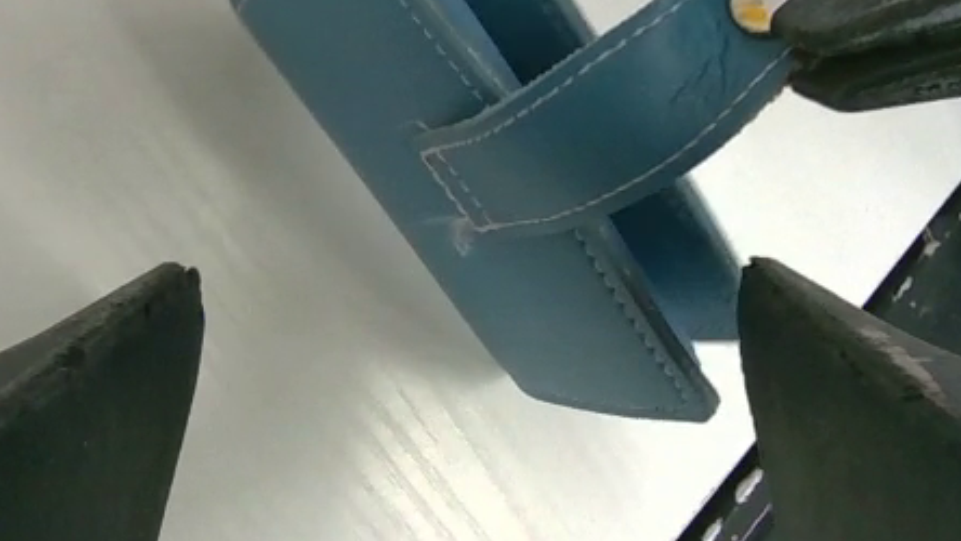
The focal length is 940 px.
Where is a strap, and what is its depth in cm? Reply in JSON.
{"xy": [639, 104], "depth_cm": 11.6}
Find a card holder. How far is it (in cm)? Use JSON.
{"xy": [524, 130], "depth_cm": 12.5}
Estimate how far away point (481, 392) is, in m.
0.212
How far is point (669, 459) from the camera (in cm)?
23.3
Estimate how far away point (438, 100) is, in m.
0.142
